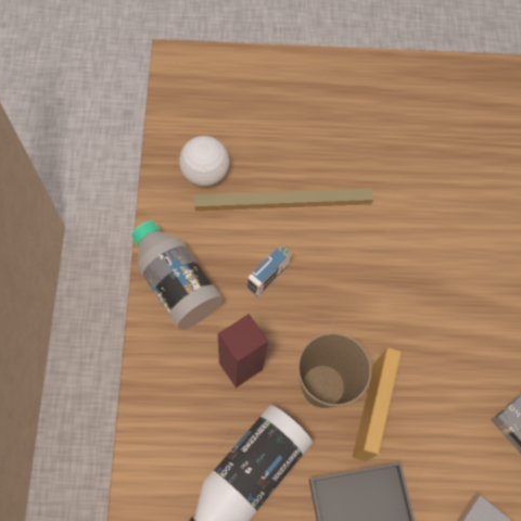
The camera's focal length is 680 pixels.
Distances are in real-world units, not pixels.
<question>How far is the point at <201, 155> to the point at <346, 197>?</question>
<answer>175 millimetres.</answer>
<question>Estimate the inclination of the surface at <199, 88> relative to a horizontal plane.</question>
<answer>0°.</answer>
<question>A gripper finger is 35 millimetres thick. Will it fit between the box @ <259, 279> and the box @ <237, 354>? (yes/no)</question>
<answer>Yes.</answer>
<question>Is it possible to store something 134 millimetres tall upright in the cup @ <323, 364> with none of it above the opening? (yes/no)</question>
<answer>No.</answer>
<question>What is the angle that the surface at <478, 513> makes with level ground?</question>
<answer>0°.</answer>
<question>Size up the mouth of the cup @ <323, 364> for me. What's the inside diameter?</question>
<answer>67 millimetres.</answer>
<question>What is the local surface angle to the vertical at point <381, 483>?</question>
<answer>90°.</answer>
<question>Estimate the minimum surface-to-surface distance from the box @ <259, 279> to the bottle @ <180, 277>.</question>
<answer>34 millimetres.</answer>
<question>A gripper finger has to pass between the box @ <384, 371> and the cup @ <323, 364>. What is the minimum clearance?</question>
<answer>13 millimetres.</answer>
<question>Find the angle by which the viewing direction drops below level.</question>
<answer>68°.</answer>
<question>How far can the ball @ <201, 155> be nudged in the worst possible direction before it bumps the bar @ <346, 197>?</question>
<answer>10 millimetres.</answer>
